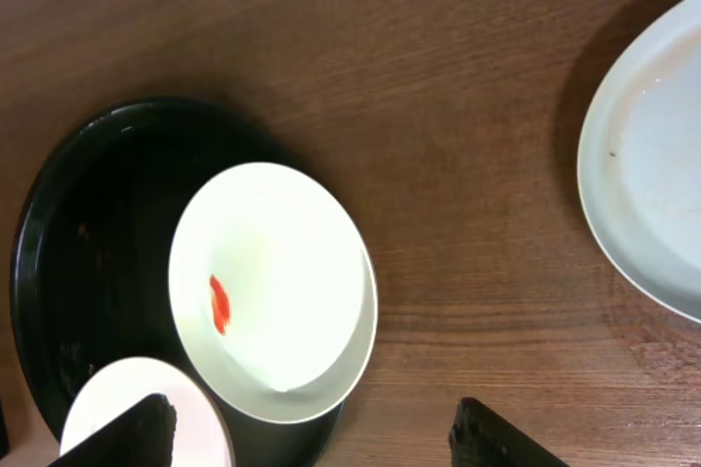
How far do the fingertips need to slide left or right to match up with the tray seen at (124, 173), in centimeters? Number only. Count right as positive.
-17.2
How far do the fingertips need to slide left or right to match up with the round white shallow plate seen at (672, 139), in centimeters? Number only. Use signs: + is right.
20.3
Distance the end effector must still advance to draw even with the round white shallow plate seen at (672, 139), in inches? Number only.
7.4
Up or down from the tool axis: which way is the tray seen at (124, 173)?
down
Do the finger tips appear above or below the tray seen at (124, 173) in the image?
below
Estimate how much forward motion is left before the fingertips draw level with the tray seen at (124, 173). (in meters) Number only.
0.336
